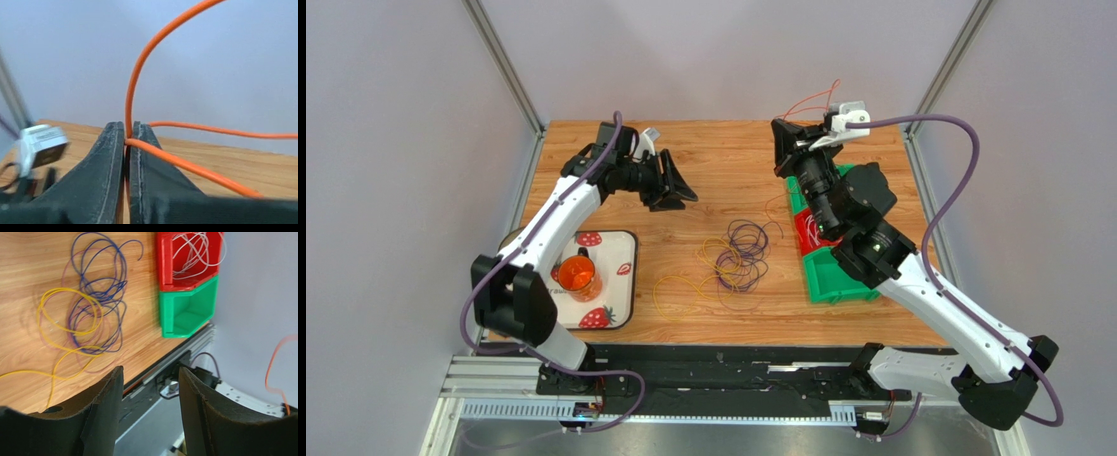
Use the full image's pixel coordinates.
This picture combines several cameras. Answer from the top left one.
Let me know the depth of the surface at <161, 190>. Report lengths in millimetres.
89 millimetres

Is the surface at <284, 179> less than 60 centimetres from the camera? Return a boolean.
false

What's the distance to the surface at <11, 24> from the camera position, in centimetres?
85.6 centimetres

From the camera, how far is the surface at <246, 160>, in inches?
31.0 inches

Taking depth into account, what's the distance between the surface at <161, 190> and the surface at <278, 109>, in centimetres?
66.8 centimetres

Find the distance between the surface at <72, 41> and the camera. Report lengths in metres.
0.818 metres

